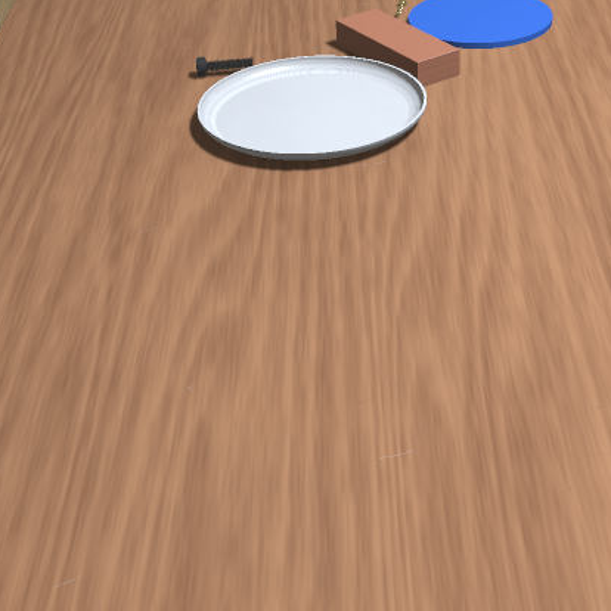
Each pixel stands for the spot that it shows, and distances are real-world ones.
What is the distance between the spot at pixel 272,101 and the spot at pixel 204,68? 2.5 inches
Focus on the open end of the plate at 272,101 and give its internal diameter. 5.2 inches
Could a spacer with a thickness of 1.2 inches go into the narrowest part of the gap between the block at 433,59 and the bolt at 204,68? yes
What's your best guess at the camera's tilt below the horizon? 34 deg
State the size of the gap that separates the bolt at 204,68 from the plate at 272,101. 0.4 inches
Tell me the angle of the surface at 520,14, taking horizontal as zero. 0 deg
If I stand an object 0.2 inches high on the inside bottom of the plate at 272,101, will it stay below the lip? yes
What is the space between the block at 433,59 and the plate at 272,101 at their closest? 0.2 inches
